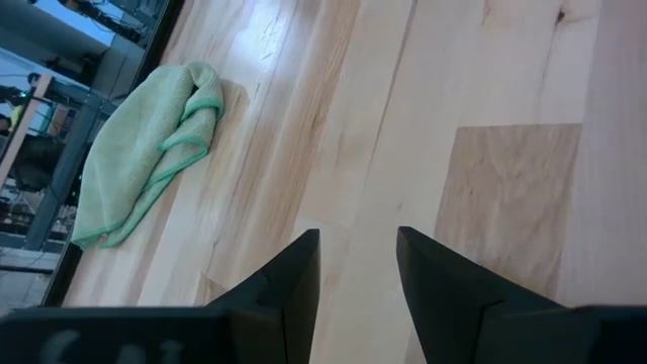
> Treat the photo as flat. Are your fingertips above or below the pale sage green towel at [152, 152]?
In the photo, the fingertips are below the pale sage green towel at [152, 152].
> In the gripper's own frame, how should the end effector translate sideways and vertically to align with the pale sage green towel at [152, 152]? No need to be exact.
It's 19 centimetres left and 3 centimetres down.
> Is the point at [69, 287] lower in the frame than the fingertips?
Yes.
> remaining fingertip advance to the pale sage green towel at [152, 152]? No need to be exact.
It's 23 centimetres.
